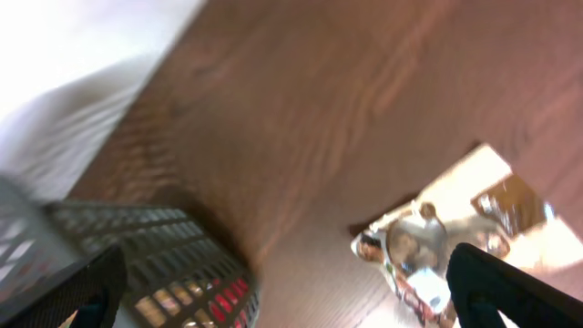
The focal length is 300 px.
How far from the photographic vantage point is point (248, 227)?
46.0cm

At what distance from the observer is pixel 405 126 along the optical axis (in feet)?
1.375

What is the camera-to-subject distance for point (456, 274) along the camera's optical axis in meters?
0.085

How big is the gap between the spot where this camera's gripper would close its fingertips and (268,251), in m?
0.372

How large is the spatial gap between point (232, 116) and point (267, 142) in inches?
2.87

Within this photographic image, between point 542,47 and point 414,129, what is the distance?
0.192 metres

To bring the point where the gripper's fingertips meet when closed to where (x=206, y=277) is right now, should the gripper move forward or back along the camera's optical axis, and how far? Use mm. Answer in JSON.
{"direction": "forward", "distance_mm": 234}

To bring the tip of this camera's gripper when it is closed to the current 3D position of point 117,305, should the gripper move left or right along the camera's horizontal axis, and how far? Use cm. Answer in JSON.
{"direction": "left", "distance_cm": 5.3}

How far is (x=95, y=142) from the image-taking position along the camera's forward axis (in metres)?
0.517

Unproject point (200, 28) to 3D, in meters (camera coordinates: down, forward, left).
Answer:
(-0.226, 0.496, 0.148)

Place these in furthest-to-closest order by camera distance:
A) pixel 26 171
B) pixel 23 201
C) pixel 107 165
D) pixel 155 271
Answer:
1. pixel 107 165
2. pixel 26 171
3. pixel 155 271
4. pixel 23 201

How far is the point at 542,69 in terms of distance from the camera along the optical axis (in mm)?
387

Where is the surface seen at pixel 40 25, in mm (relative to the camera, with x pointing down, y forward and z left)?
(-158, 338, 286)

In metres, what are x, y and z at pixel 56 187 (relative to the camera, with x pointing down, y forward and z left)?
(0.043, 0.513, 0.409)

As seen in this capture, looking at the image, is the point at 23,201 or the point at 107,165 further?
the point at 107,165

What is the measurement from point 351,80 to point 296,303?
13.44 inches

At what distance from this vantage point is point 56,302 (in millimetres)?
66

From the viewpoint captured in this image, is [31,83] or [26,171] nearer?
[31,83]

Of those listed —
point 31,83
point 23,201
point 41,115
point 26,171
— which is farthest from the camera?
point 26,171

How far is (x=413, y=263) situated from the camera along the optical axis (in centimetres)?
37.3

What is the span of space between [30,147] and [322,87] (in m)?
0.438

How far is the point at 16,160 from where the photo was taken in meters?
0.424

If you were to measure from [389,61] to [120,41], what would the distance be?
1.290 feet

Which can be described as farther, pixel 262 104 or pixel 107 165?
pixel 107 165

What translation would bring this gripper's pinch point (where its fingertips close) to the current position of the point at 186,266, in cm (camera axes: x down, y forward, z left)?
(7.7, 22.3, 11.0)

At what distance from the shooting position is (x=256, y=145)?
0.465 m

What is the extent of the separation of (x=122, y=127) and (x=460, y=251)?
0.563 meters
